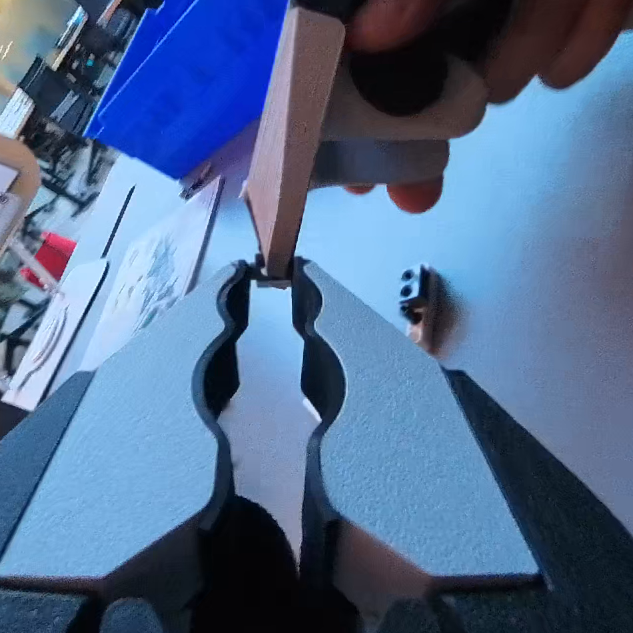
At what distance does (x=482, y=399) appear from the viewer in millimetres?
93

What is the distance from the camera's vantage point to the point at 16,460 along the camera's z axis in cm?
7.5

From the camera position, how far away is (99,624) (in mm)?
59

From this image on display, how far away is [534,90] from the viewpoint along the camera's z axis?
248 mm

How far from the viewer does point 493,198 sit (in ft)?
0.769

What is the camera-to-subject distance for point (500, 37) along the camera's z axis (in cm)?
17.3

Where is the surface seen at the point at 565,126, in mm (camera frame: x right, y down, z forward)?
(98, -76, 225)

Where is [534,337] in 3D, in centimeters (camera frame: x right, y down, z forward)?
(7.4, 0.7, 19.1)

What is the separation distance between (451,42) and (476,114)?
2.2 centimetres

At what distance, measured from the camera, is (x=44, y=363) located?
2.007 ft

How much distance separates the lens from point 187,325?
106 millimetres

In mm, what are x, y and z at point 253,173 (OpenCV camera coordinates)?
(-19, -40, 151)

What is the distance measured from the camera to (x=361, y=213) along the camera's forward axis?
0.300m
